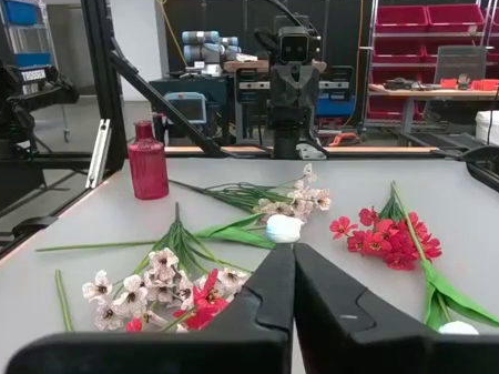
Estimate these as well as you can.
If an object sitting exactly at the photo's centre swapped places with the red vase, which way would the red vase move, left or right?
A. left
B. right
B. right
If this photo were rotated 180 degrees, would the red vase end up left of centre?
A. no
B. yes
A. no
